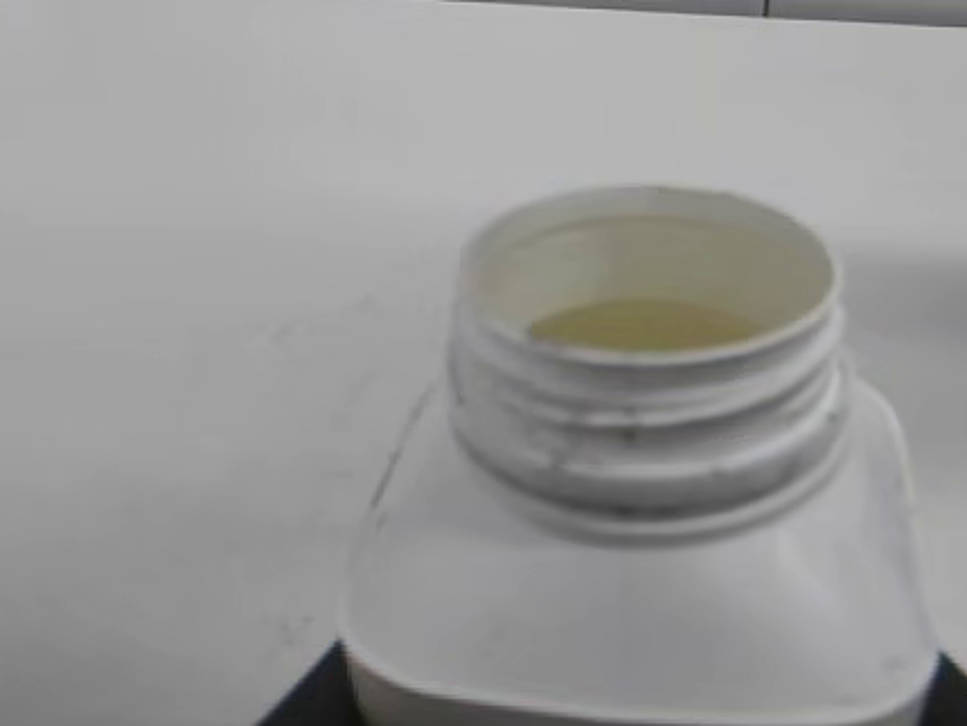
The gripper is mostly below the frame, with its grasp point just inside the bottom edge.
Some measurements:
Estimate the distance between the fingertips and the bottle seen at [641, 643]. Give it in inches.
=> 1.1
